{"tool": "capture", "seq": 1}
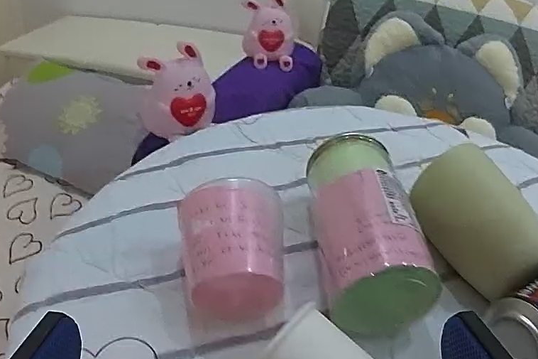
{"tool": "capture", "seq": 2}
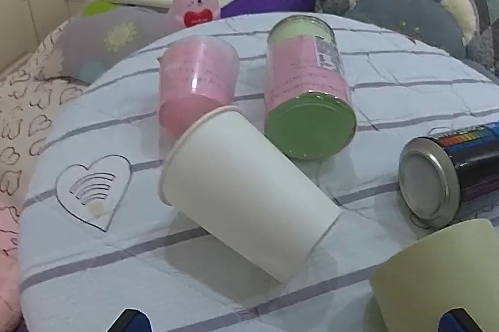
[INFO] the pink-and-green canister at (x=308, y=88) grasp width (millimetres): 60
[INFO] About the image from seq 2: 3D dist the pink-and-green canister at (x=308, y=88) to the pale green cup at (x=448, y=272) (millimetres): 144
